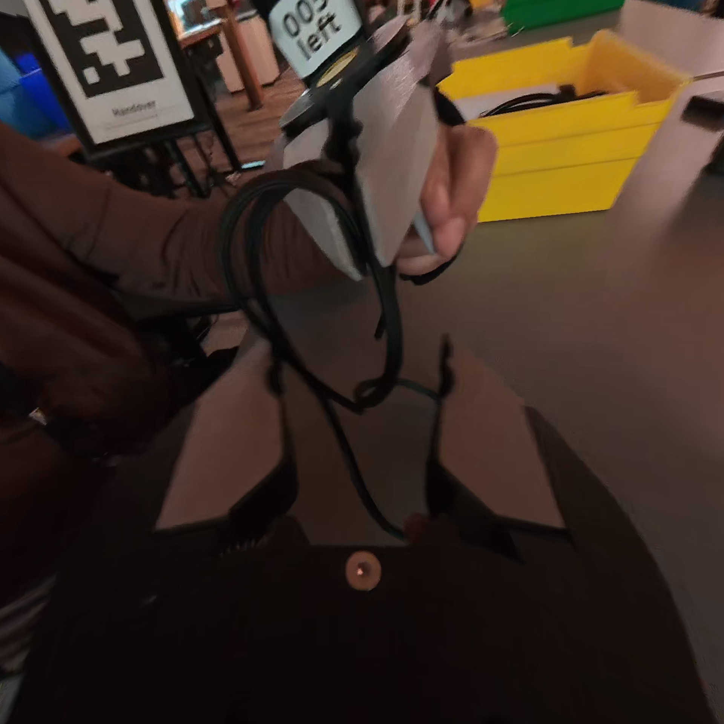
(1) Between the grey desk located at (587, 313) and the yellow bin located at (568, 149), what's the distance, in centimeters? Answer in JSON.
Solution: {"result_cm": 15.3}
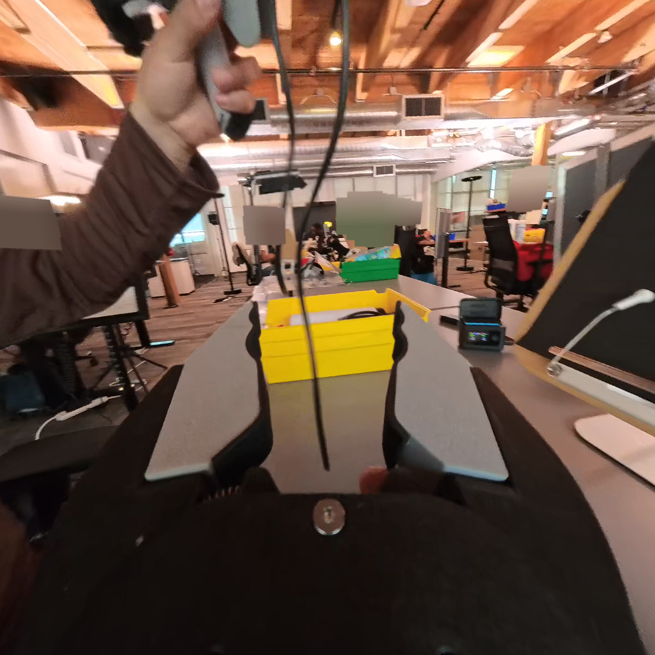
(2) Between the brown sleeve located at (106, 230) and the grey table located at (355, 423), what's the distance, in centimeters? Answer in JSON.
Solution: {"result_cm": 37.4}
